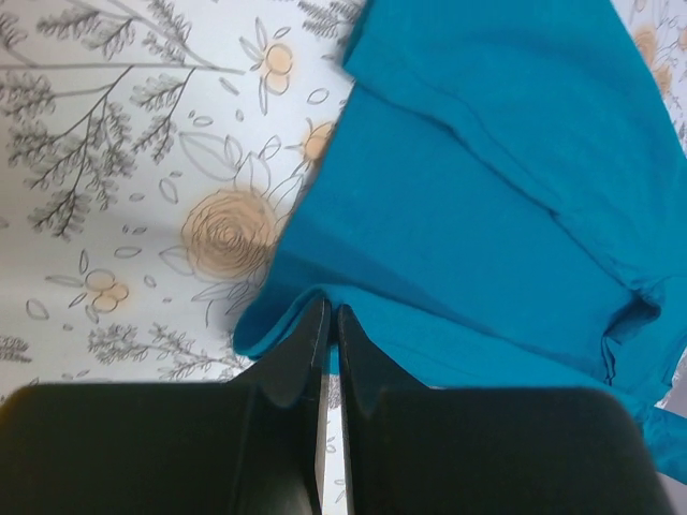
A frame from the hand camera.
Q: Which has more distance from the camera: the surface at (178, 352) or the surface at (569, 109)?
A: The surface at (569, 109).
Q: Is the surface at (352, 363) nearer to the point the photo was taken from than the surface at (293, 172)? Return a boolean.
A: true
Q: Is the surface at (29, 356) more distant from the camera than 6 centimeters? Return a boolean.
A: true
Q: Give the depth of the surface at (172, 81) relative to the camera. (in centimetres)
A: About 14.4 centimeters from the camera.
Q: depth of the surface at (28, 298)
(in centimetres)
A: Looks like 14.6 centimeters.
